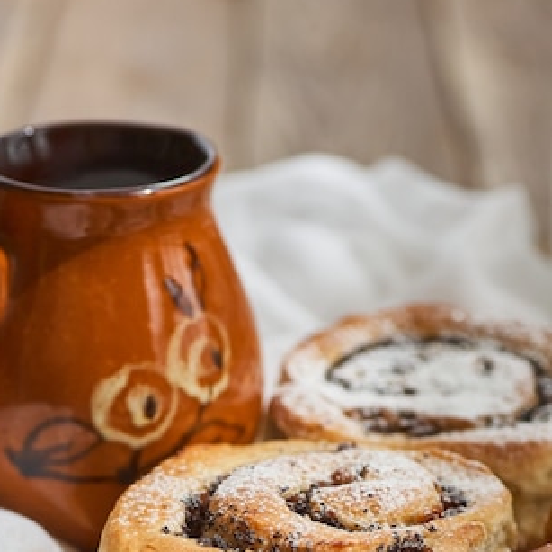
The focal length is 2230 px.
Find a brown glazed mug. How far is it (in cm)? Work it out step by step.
Location: (74, 317)
Edge pixels: (17, 507), (128, 126)
Apparent size = √((128 - 17)² + (507 - 126)²) = 397 px
True size ≈ 10.2 cm
Distance from the camera = focal length × true size / apparent size = 2230 × 10.2 / 397 = 57.3 cm
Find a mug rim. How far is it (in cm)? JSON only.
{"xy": [90, 130], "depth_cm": 60.3}
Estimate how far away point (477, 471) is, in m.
0.551
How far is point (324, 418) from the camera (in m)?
0.589
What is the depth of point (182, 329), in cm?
57.5
